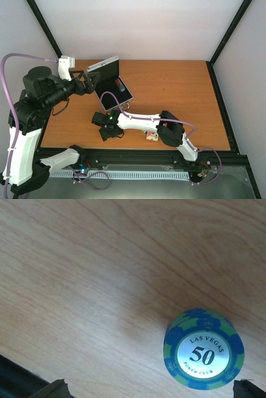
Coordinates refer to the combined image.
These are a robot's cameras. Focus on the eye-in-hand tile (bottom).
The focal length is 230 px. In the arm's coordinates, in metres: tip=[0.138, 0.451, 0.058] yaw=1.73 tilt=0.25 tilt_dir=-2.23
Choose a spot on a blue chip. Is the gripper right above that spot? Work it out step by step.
Blue chip: pixel (204, 356)
Where the gripper would land: (160, 362)
Gap right in the picture ≈ 0.022 m
Gap up in the picture ≈ 0.006 m
Picture right, in the arm's axes = (cos(yaw), sin(yaw)) = (cos(1.73), sin(1.73)) = (-0.159, 0.987)
Picture up, in the arm's axes = (-sin(yaw), cos(yaw)) = (-0.987, -0.159)
Move = gap right × picture right + gap up × picture up = 0.022 × (-0.159, 0.987) + 0.006 × (-0.987, -0.159) = (-0.009, 0.021) m
New position = tip + move = (0.138, 0.451) + (-0.009, 0.021) = (0.129, 0.472) m
Distance to move = √((-0.009)² + 0.021²) = 0.023 m
Lined up (within 0.02 m)? 0.023 ≥ 0.02, so no
